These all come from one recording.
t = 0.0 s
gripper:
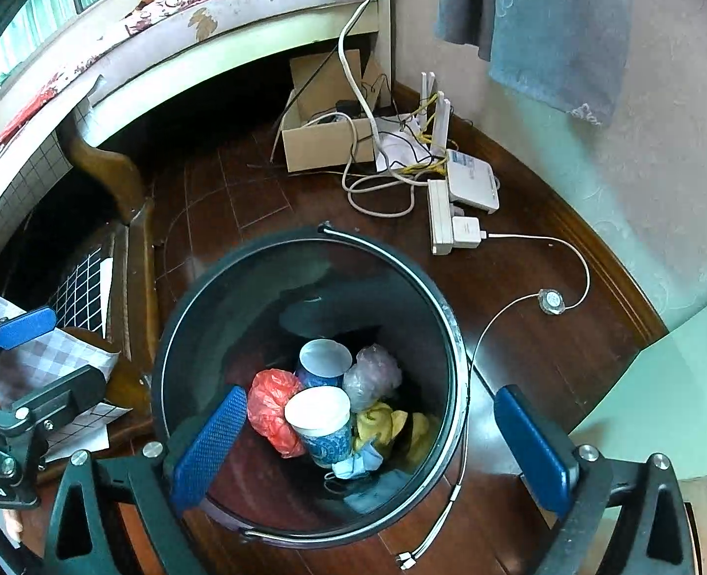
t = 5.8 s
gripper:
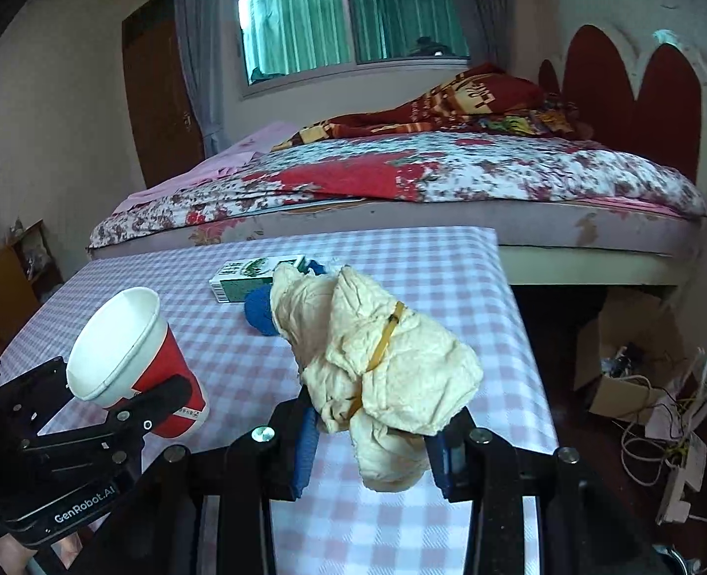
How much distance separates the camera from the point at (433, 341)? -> about 9.0 centimetres
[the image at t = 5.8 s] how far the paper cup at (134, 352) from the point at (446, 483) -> about 13.3 centimetres
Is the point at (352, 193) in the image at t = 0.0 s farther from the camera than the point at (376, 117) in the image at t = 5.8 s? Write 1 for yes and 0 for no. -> 0
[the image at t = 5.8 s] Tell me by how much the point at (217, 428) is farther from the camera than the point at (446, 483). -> about 16.1 centimetres
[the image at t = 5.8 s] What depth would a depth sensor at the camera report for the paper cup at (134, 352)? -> about 11.0 centimetres
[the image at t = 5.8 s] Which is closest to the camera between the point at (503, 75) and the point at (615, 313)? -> the point at (615, 313)
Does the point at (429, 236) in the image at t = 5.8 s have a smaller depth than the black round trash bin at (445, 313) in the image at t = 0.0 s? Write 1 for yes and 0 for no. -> 0
